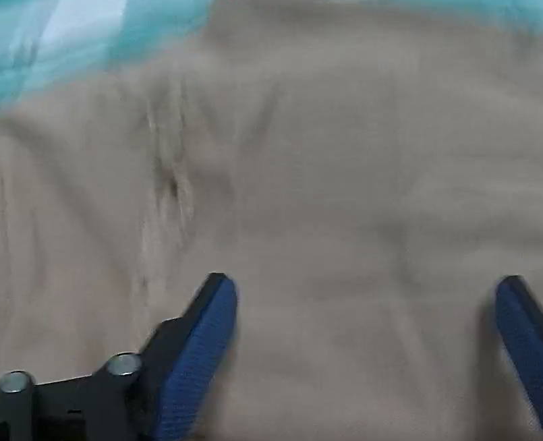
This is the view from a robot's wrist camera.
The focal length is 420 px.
From the camera, how far is the spot at x=17, y=254? I need it in cm.
around 15.6 cm

Determine whether the spot at x=5, y=115 is positioned farther from the camera than the spot at x=172, y=391.
yes

In this image, which is closer: the spot at x=541, y=366 or the spot at x=21, y=92?
the spot at x=541, y=366

Quick one: depth of the spot at x=11, y=237? I need it in cm.
around 16.0 cm

distance from camera to the spot at x=145, y=368? I need it in cm.
around 8.2 cm

Say how far the spot at x=172, y=391 is from the spot at x=11, y=237. I need it in cm.
around 12.7 cm

